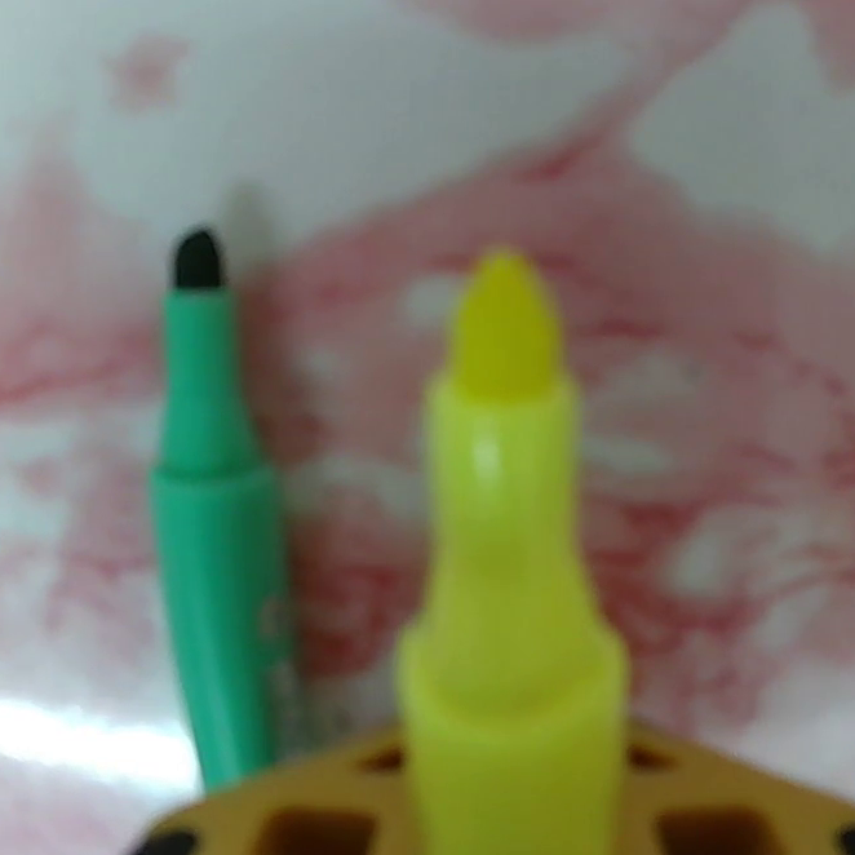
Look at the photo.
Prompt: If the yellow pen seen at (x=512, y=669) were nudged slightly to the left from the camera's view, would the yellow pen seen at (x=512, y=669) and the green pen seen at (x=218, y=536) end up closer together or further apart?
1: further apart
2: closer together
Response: 2

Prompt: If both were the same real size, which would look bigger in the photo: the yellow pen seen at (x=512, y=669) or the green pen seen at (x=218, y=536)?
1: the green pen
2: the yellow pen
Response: 2

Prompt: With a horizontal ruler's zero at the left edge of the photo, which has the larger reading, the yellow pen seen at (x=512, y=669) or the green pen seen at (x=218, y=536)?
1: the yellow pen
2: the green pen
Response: 1

